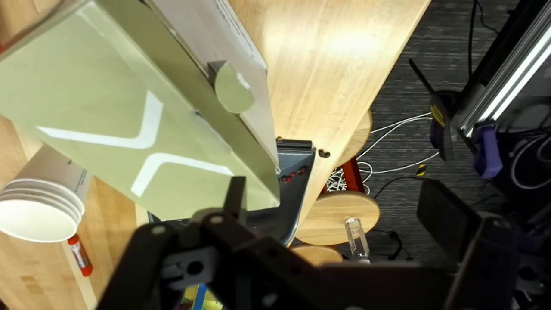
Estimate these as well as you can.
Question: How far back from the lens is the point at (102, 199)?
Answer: 19.2 inches

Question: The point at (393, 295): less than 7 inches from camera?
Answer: yep

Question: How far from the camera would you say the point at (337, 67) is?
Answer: 13.7 inches

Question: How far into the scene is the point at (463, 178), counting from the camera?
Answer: 80.4 inches

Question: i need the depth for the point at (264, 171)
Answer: 8.1 inches

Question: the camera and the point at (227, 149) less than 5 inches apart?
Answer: nope

